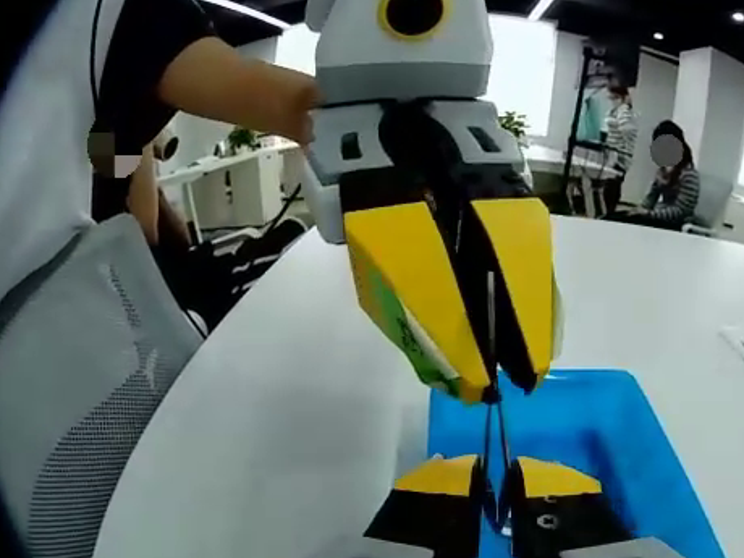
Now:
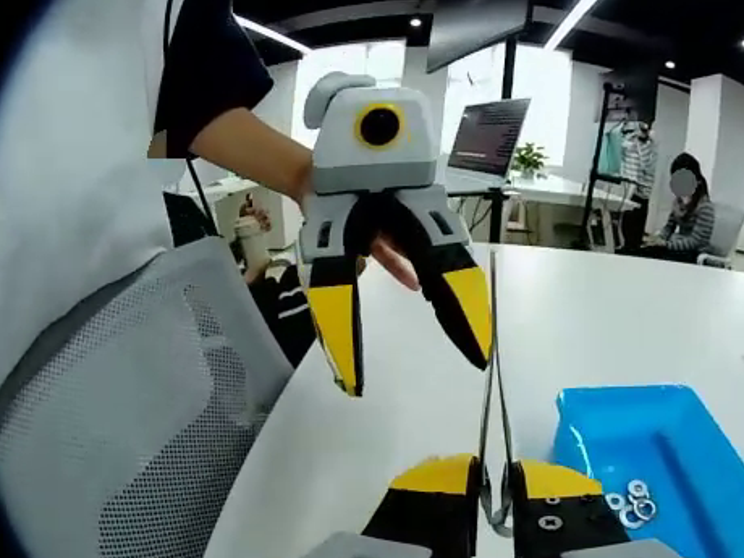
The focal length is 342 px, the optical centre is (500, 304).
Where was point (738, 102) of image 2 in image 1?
[728, 76]
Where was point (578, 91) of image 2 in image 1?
[562, 61]
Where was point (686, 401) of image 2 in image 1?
[625, 392]
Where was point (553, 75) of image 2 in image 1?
[536, 44]
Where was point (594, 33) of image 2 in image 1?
[578, 2]
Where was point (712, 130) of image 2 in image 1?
[700, 102]
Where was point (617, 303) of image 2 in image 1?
[572, 268]
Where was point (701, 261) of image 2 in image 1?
[685, 230]
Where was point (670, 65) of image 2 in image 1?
[658, 36]
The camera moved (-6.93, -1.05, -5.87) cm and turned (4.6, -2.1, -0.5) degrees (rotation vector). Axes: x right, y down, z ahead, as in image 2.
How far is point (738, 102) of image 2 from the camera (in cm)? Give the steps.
In image 1: (728, 76)
Lens distortion: too large to triangulate
Estimated depth ≈ 287.6 cm
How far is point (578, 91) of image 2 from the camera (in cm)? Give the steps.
In image 1: (562, 61)
Lens distortion: too large to triangulate
Estimated depth ≈ 379.6 cm
